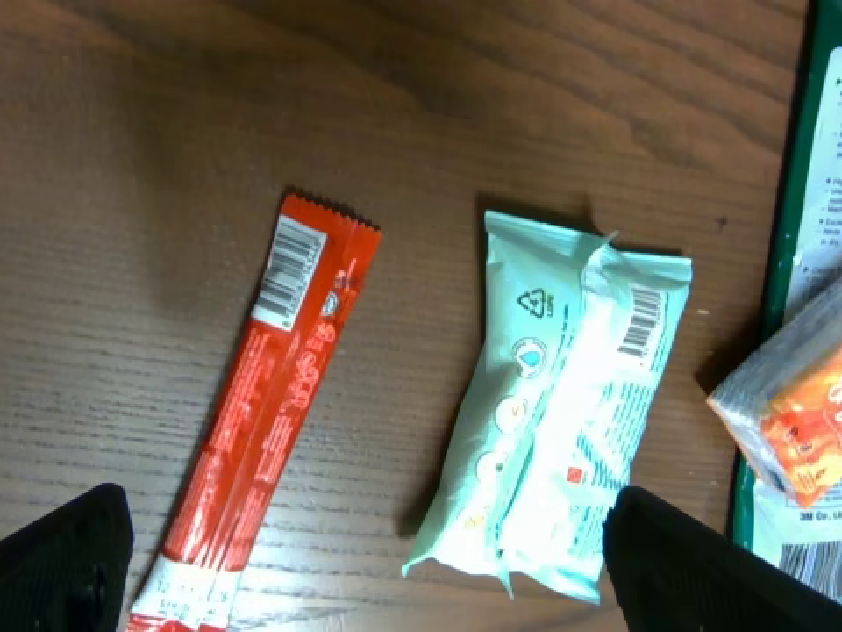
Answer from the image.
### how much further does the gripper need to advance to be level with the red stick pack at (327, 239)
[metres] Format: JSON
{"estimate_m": 0.102}

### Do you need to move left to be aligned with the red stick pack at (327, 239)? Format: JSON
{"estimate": true}

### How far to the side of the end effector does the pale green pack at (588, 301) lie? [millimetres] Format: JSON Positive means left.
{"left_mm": -73}

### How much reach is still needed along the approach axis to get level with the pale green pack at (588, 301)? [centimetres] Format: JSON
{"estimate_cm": 9.7}

